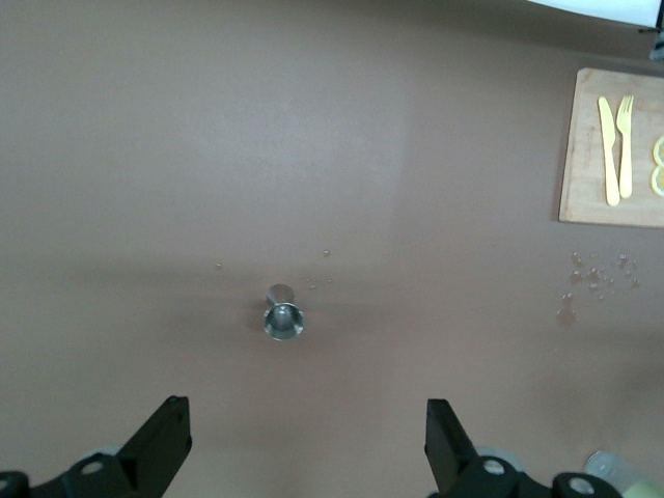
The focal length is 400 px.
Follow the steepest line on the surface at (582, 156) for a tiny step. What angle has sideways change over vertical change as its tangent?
approximately 84°
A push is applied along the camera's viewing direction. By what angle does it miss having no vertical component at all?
approximately 77°
